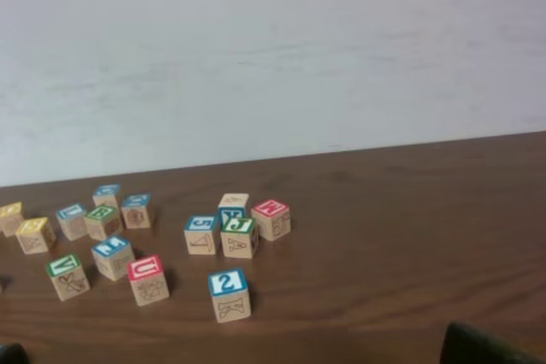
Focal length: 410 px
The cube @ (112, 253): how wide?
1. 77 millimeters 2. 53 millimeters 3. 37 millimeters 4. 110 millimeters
3. 37 millimeters
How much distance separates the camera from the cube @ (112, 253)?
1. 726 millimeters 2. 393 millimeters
2. 393 millimeters
